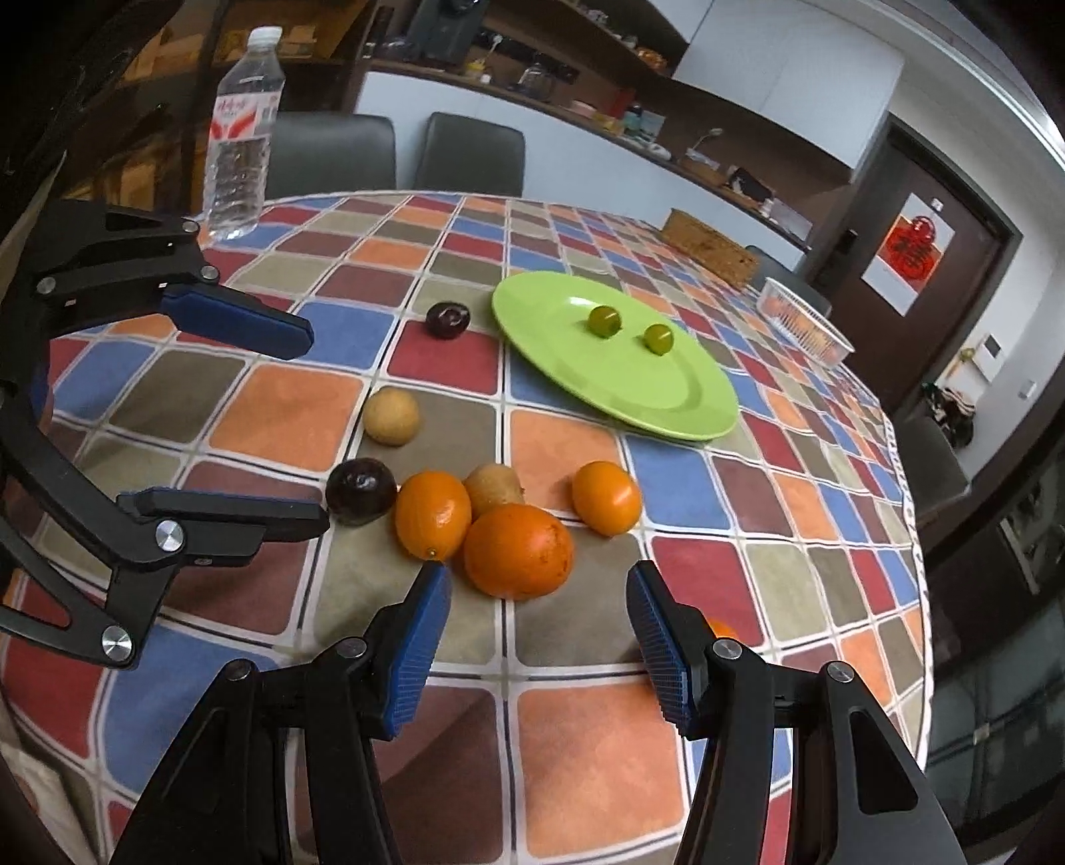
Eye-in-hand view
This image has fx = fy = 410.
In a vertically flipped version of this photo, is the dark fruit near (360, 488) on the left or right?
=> left
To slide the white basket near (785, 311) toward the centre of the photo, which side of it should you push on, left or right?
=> right
